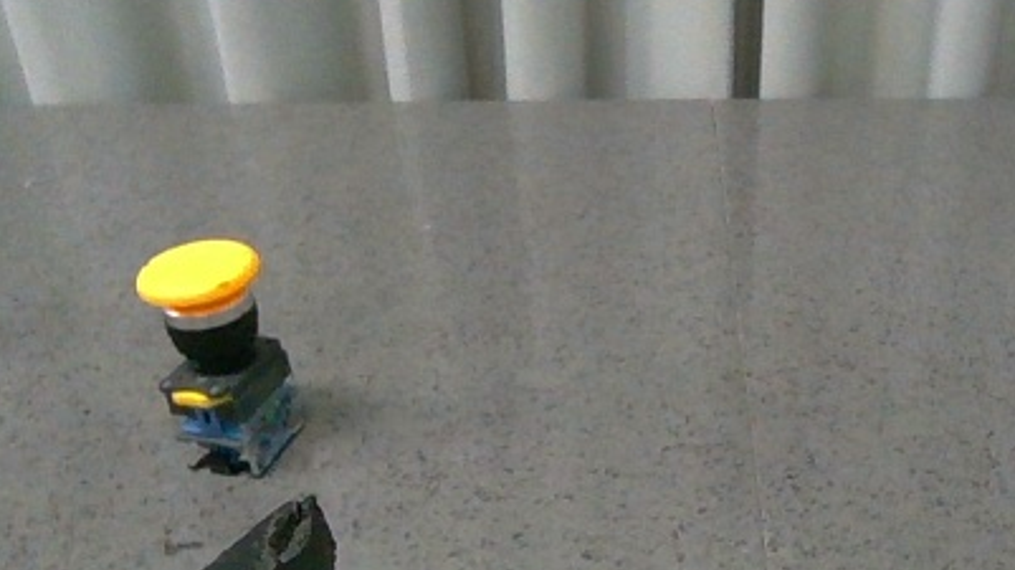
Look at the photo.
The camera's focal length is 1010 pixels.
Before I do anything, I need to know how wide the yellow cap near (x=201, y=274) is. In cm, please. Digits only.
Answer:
4
